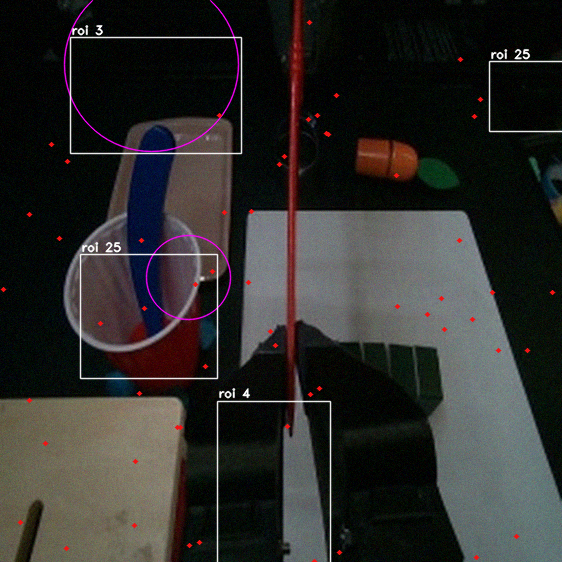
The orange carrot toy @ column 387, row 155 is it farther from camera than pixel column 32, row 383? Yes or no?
yes
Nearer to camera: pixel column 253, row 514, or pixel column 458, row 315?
pixel column 253, row 514
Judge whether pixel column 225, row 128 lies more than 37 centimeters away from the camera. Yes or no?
yes
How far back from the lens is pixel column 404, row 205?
41.7 centimeters
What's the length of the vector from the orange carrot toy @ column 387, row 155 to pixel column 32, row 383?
42.7 centimeters
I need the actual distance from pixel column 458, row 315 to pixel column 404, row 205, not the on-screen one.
12.2 centimeters
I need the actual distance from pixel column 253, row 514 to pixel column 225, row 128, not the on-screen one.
44.8 centimeters
